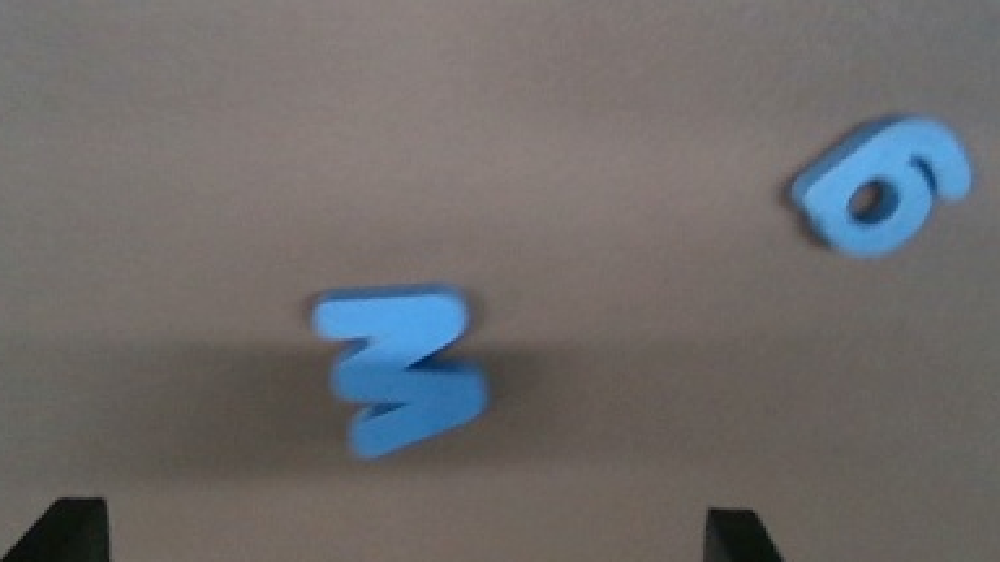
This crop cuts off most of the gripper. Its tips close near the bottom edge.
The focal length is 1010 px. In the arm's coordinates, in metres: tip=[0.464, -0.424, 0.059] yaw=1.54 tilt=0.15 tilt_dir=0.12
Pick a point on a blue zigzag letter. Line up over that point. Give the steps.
Blue zigzag letter: at (402, 373)
Spot straight below the gripper: (418, 394)
Error right in the picture ≈ -0.003 m
Error up in the picture ≈ 0.005 m
Picture right, in the arm's axes = (cos(yaw), sin(yaw)) = (cos(1.54), sin(1.54)) = (0.031, 1.000)
Picture up, in the arm's axes = (-sin(yaw), cos(yaw)) = (-1.000, 0.031)
Move = error right × picture right + error up × picture up = -0.003 × (0.031, 1.000) + 0.005 × (-1.000, 0.031) = (-0.005, -0.003) m
Target = tip + move = (0.464, -0.424) + (-0.005, -0.003) = (0.459, -0.427) m
Distance to move = √((-0.005)² + (-0.003)²) = 0.006 m
Already lined up (within 0.02 m)? 0.006 < 0.02, so yes
